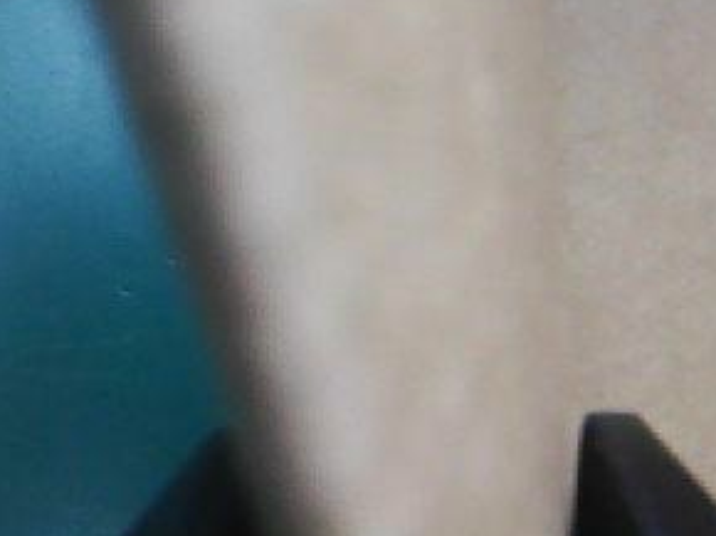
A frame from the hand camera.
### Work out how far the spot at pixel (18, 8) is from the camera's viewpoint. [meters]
0.311 m.

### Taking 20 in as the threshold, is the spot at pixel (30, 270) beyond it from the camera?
Nope.

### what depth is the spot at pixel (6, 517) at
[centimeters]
30.6 cm.

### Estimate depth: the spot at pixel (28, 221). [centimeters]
31.0 cm.

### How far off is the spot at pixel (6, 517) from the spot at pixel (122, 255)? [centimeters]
6.9 cm.

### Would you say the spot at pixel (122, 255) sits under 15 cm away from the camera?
Nope.

